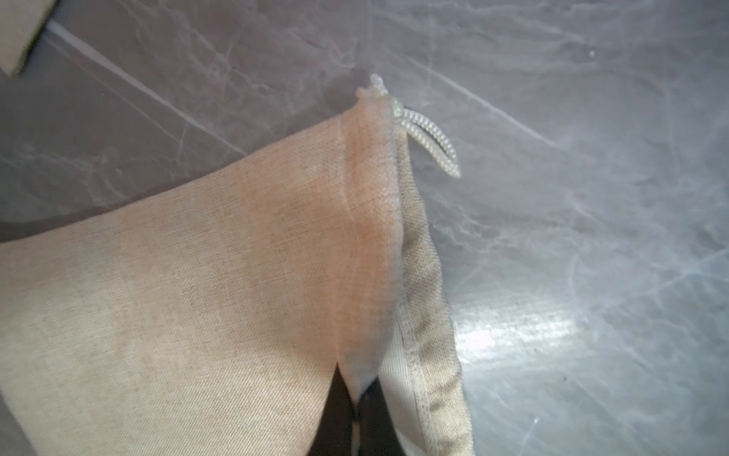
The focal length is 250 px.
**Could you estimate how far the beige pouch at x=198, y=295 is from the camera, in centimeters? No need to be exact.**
12 centimeters

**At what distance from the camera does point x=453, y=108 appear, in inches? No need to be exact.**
4 inches

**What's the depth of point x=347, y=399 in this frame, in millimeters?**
72 millimeters

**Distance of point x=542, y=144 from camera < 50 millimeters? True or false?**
false

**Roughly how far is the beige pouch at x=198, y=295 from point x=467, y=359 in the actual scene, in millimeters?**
127 millimeters

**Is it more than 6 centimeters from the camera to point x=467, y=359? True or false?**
true

